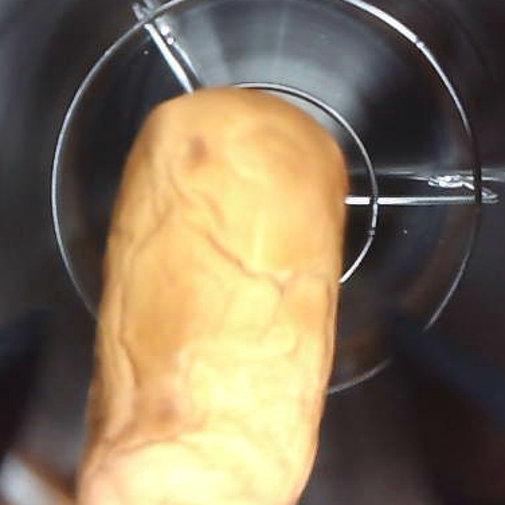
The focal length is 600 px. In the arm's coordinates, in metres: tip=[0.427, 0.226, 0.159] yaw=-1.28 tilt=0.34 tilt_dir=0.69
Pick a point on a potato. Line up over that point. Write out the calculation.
Potato: at (223, 306)
Going straight down, the gripper lands at: (218, 327)
Offset right in the picture ≈ 0.004 m
Offset up in the picture ≈ 0.008 m
Picture right, in the arm's axes = (cos(yaw), sin(yaw)) = (cos(-1.28), sin(-1.28)) = (0.287, -0.958)
Picture up, in the arm's axes = (-sin(yaw), cos(yaw)) = (0.958, 0.287)
Move = offset right × picture right + offset up × picture up = 0.004 × (0.287, -0.958) + 0.008 × (0.958, 0.287) = (0.009, -0.002) m
Target = tip + move = (0.427, 0.226) + (0.009, -0.002) = (0.436, 0.224) m
Length of the move = √(0.009² + (-0.002)²) = 0.009 m
Already lined up (within 0.02 m)? 0.009 < 0.02, so yes
